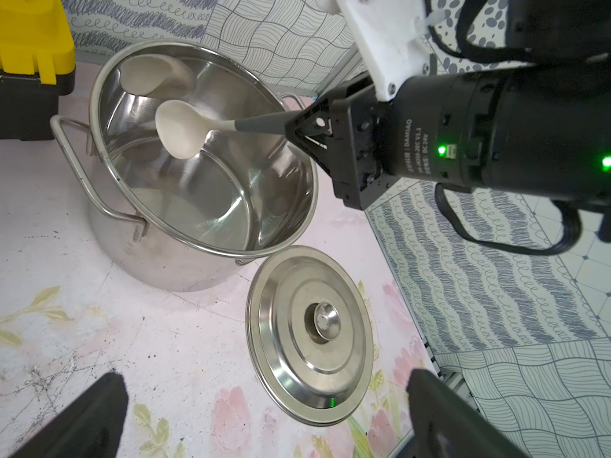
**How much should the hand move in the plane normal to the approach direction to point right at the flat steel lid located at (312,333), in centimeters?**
To line the gripper up with the flat steel lid located at (312,333) in its own frame, it should move 7.4cm right and 27.9cm down.

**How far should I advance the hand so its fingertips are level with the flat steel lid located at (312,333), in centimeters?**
That'd be 28.5cm.

